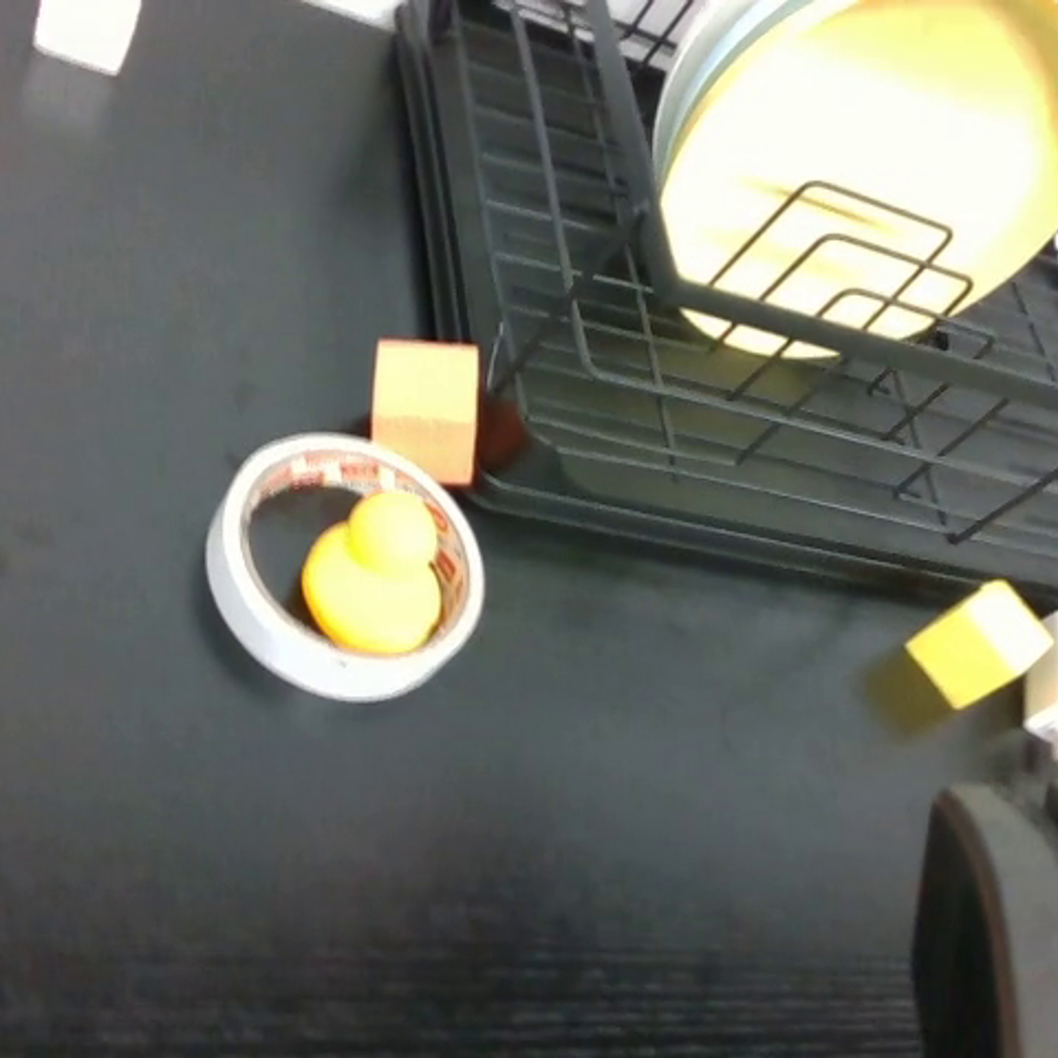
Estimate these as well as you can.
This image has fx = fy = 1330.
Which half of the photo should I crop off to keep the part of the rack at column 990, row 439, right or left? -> left
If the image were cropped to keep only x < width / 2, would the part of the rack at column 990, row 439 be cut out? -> yes
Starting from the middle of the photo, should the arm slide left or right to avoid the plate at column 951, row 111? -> left
